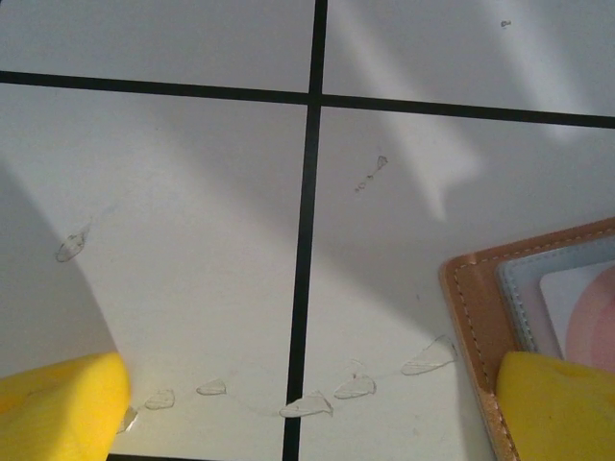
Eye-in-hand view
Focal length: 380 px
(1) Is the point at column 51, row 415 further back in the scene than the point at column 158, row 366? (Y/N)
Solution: N
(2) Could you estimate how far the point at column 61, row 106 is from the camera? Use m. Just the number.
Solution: 0.110
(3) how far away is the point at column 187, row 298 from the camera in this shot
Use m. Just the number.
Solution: 0.100
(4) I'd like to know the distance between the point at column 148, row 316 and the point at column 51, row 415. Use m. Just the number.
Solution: 0.033
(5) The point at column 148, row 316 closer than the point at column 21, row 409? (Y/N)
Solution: N
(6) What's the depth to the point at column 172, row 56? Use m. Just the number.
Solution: 0.114
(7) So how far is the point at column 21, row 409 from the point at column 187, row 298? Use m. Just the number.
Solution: 0.041
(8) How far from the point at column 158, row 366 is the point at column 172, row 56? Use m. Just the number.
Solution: 0.089
